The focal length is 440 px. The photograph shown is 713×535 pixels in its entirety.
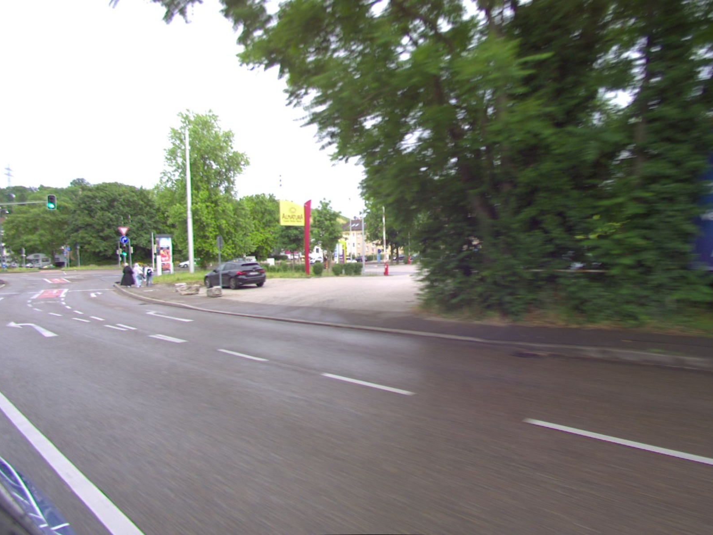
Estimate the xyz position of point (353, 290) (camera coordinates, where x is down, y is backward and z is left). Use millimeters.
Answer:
(936, -19224, 118)

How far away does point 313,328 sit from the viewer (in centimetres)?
1036

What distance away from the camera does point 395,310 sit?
1187 cm

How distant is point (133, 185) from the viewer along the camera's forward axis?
80771mm

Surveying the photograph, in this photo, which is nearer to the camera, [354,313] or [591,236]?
[591,236]

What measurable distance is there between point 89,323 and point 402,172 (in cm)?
983

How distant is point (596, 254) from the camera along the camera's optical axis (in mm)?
9611

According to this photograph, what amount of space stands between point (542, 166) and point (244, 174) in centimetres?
4350

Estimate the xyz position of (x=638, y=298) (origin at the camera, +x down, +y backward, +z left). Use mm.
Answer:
(558, -8085, -5277)

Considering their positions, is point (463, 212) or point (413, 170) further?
point (463, 212)

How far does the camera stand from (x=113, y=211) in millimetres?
75883

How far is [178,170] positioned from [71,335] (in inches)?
1631

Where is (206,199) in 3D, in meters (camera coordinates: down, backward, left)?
(-6.79, -46.65, 15.47)

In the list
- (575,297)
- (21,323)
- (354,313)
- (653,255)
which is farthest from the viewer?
(21,323)

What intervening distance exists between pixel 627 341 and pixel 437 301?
5842mm

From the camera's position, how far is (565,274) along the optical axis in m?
9.79

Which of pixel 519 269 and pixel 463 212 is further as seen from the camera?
pixel 463 212

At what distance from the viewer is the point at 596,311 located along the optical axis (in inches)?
336

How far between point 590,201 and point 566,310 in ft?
7.14

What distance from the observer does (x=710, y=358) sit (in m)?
5.73

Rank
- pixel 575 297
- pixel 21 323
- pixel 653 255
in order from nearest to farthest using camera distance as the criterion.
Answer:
1. pixel 653 255
2. pixel 575 297
3. pixel 21 323

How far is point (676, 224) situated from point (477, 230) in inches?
166

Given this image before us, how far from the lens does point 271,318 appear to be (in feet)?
41.7
